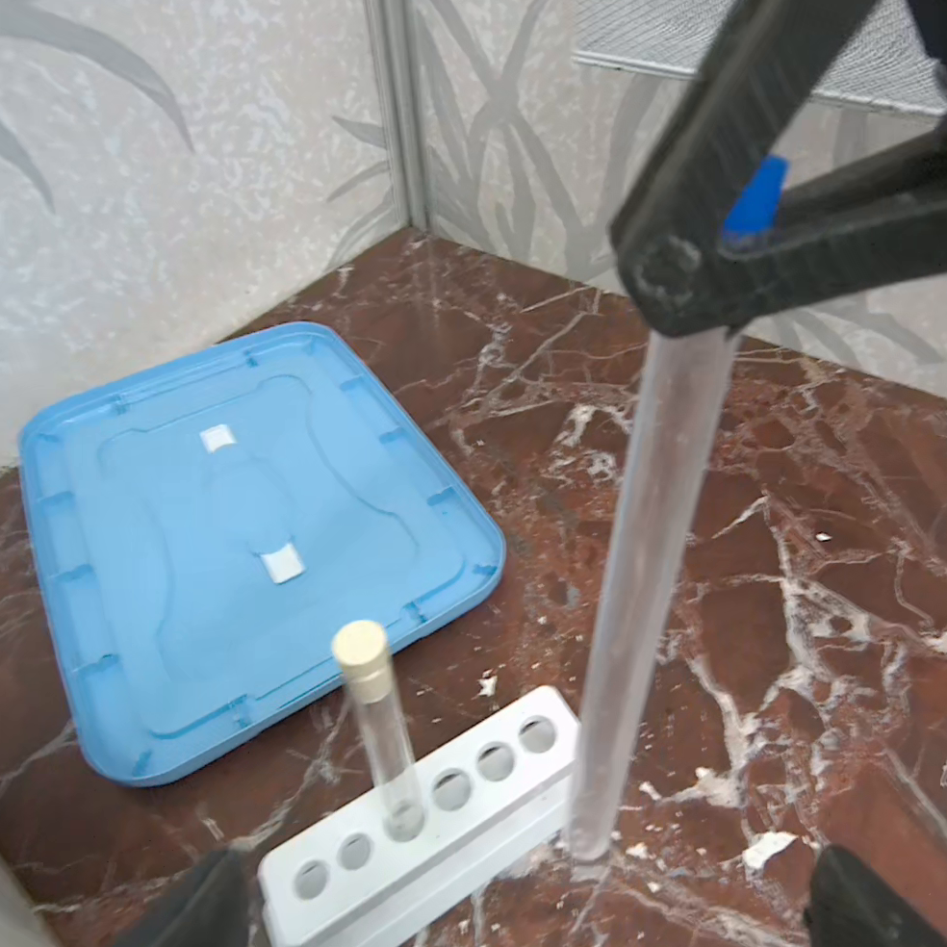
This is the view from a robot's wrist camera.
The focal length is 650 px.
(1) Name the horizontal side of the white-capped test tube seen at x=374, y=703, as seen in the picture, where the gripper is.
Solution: Right.
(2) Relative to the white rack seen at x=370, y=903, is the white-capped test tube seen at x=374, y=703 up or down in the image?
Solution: Up.
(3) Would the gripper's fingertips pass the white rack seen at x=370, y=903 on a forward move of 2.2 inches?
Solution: No.
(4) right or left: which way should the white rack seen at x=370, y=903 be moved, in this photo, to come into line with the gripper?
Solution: Right.
